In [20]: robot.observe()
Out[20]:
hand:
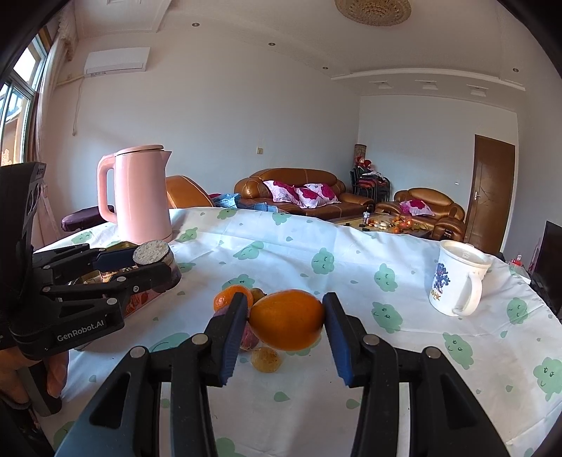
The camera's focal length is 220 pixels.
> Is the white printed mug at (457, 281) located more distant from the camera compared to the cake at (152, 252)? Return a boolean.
true
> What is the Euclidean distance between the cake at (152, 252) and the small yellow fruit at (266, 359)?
approx. 13.8 centimeters
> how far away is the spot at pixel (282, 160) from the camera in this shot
approx. 319.3 centimeters
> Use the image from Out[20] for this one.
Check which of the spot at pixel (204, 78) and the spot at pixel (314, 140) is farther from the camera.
the spot at pixel (314, 140)
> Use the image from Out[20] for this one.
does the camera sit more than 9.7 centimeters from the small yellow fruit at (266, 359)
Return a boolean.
true
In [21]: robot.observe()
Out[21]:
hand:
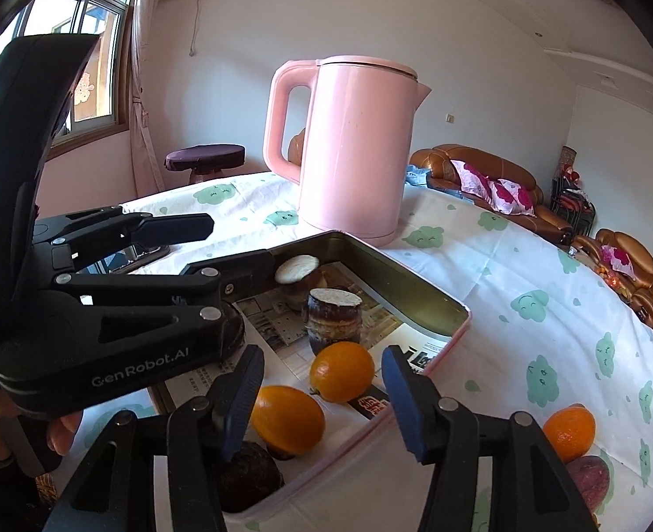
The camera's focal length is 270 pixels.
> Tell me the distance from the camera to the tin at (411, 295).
approx. 21.5 centimeters
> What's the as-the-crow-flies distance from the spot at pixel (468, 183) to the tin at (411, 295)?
approx. 228.2 centimeters
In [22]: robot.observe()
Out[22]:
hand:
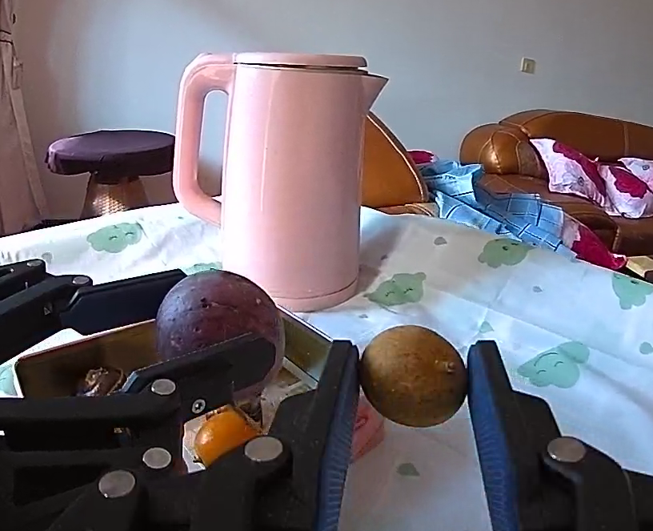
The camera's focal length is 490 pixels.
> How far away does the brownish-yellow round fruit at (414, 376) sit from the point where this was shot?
approx. 11.2 centimeters
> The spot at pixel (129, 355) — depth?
approx. 32.1 centimeters
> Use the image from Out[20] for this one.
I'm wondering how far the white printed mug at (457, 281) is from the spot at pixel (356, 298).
approx. 15.6 centimeters
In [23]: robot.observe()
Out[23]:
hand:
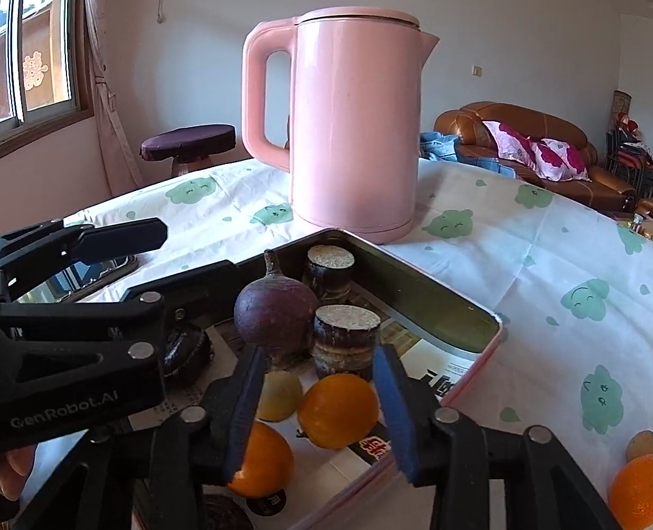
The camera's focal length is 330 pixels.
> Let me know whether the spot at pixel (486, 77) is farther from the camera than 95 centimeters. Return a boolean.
true
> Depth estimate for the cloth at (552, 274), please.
approx. 27.0 centimeters
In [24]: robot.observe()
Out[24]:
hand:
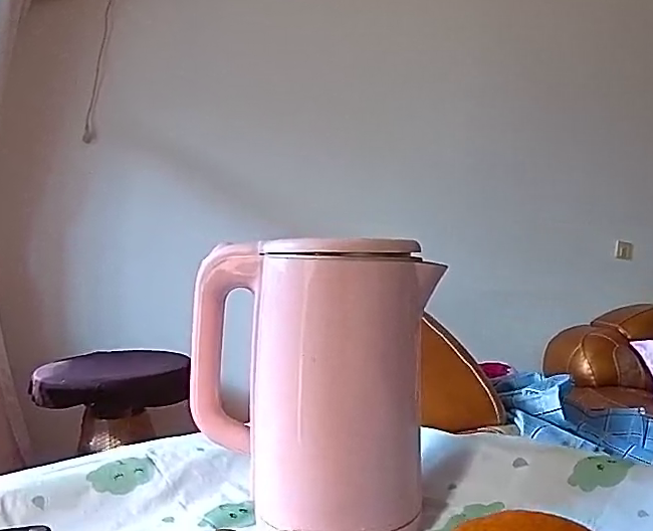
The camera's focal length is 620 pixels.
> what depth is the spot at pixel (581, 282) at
approx. 277.2 centimeters
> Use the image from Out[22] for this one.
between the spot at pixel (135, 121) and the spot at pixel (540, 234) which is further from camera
the spot at pixel (135, 121)
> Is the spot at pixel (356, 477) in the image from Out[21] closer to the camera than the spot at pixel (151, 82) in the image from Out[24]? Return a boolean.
true
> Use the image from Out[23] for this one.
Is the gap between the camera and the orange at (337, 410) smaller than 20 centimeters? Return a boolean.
true
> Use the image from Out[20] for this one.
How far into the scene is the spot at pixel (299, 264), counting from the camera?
approx. 38.7 centimeters
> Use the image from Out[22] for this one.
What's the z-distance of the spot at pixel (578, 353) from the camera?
approx. 37.1 centimeters
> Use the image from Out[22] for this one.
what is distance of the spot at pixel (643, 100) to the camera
approx. 287.9 centimeters
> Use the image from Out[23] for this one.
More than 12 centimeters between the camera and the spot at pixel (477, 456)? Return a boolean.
false
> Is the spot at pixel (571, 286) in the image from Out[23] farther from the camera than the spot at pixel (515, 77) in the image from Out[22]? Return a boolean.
false
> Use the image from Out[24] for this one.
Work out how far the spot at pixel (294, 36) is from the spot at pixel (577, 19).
approx. 136.1 centimeters
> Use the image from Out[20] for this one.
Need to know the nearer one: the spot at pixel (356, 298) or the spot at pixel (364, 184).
the spot at pixel (356, 298)
